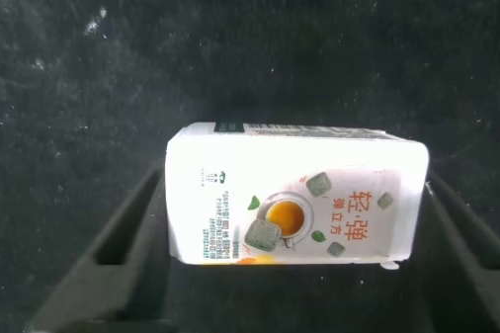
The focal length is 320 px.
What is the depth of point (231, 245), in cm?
9.5
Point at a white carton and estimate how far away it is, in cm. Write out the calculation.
Pixel: (290, 194)
Edge pixels: (166, 193), (420, 193)
Size in the image = 420 - 166 = 254 px
Physical size ≈ 7.6 cm
Distance = focal length · physical size / size in the image = 320 · 7.6 / 254 = 9.6 cm
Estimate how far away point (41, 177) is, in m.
0.125
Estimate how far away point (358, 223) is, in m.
0.098
